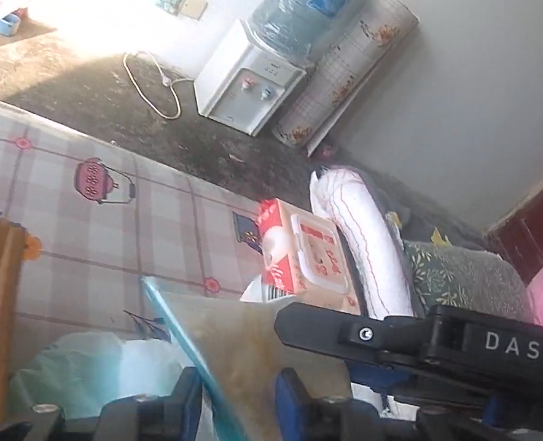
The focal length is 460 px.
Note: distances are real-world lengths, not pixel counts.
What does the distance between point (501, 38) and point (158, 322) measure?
2084 millimetres

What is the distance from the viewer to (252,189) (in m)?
1.581

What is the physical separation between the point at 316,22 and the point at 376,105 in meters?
0.627

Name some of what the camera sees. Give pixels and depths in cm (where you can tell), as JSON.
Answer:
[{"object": "white roll", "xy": [364, 234], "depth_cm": 62.0}, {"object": "water dispenser", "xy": [253, 80]}, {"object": "cardboard box", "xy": [8, 283], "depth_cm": 23.7}, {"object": "white plastic bag", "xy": [88, 369], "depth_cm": 26.6}, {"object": "clear plastic packet", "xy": [235, 338]}]

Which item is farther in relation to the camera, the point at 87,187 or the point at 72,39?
the point at 72,39

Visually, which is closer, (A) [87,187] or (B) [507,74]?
(A) [87,187]

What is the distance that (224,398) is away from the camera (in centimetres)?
12.5

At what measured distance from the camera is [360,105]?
6.690ft

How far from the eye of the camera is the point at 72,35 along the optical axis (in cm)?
159.5

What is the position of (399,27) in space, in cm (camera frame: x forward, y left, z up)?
(164.3, -50.7, 76.6)

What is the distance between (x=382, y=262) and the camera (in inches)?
22.97

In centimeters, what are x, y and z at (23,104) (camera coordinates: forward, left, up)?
(120.2, 73.5, 36.9)

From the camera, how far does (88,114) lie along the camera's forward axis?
4.413 feet

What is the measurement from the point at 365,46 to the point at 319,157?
56.0cm

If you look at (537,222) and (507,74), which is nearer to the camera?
(507,74)

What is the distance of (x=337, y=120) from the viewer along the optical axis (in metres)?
1.945

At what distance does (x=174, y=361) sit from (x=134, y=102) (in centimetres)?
140.9

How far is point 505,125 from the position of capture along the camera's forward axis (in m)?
2.222
